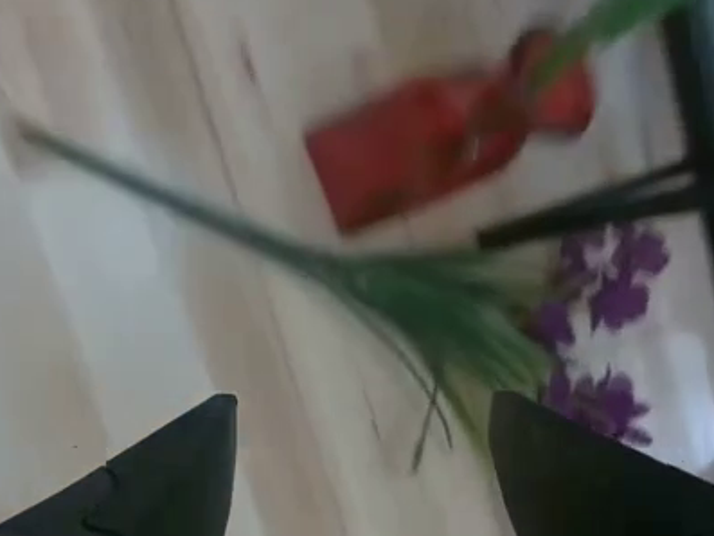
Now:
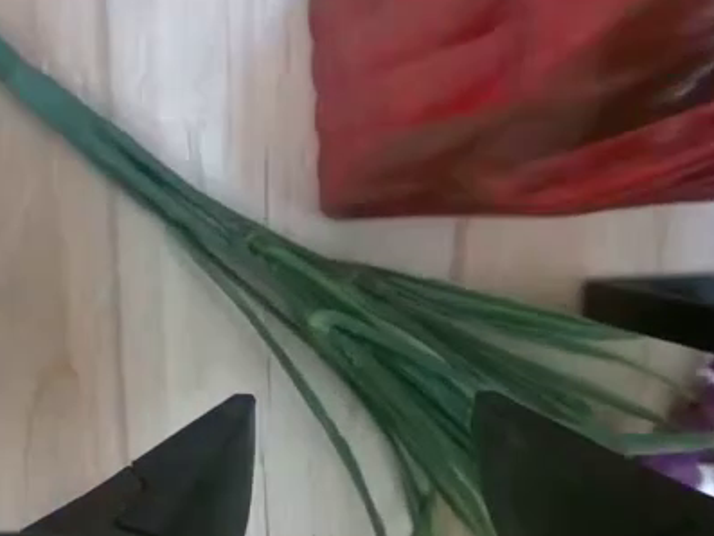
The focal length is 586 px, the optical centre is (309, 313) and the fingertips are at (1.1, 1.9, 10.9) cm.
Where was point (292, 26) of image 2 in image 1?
[301, 150]
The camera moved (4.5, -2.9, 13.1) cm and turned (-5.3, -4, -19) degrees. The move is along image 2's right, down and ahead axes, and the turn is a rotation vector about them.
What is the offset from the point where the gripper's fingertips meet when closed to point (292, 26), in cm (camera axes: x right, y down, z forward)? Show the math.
Match in image 1: (301, 150)
Lens distortion: small
With the camera's turn undone = (301, 150) rotated by (5.3, 4, 19) degrees = (406, 103)
Parallax in x = 406 - 292 = 114 px
Pixels from centre = 406 - 309 = 97 px
Depth = (focal length * move right - pixels from centre * move ahead) / parallax = (586 * 4.5 - 97 * 13.1) / 114 = (2637 - 1270.7) / 114 = 1366.3 / 114 = 12.0 cm
Right of the camera = (x - centre x) * depth / focal length = (292 - 309) * 12.0 / 586 = -0.3 cm
Down from the camera = (y - centre y) * depth / focal length = (26 - 313) * 12.0 / 586 = -5.9 cm
Offset = (right, down, depth) - fingertips = (-0.3, -5.9, 12.0) - (1.1, 1.9, 10.9) = (-1.4, -7.8, 1.1) cm
Would the fingertips close on that exact spot? no
